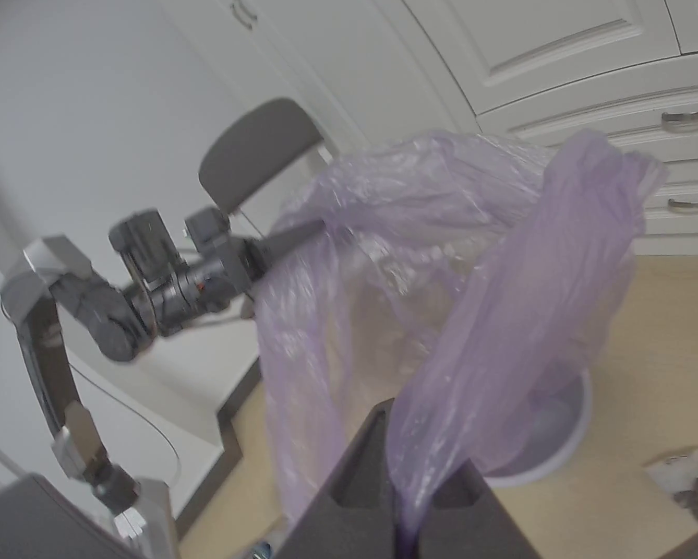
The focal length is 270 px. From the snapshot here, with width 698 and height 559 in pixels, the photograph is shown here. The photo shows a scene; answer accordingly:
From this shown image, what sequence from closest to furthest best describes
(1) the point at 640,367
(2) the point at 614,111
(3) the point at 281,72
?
1. (2) the point at 614,111
2. (1) the point at 640,367
3. (3) the point at 281,72

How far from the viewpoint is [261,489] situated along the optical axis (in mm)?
779

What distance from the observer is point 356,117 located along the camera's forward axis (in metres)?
0.673

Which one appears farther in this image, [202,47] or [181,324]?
[202,47]

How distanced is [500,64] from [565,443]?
0.582 meters

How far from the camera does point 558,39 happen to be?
0.244 metres

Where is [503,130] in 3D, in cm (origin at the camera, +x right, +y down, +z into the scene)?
(30.4, -30.3, 44.1)

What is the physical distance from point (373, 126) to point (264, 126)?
1.073ft

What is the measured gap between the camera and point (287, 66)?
0.654 m

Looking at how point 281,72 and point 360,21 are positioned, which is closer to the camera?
point 360,21

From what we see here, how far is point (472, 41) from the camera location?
340mm

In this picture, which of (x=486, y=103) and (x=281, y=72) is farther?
(x=281, y=72)

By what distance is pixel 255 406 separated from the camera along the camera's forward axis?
45.24 inches

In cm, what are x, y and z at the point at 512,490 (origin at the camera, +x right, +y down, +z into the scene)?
(27.2, 38.7, 35.7)

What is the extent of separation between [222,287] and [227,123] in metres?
1.073

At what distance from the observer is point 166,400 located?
953 millimetres

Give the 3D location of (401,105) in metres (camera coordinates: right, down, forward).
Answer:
(0.112, -0.410, 0.556)

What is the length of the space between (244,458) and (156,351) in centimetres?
56.1

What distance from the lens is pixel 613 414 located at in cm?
30.7

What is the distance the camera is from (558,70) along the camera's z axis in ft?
0.924

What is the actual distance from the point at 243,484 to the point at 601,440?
1.097 m

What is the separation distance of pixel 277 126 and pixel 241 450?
1195 millimetres

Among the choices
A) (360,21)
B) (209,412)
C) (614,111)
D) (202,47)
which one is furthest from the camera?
(209,412)
